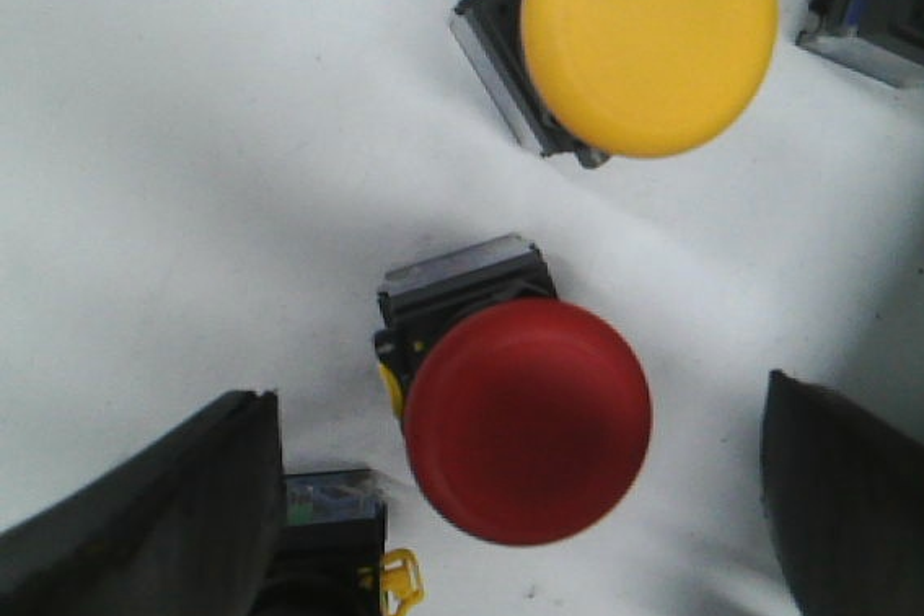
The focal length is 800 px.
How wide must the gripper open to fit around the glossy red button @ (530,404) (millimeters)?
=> 38 mm.
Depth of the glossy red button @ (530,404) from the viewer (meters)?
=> 0.119 m.
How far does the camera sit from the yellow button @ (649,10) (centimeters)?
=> 11.4 cm.
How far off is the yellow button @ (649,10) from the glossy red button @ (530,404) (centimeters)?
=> 6.0 cm.
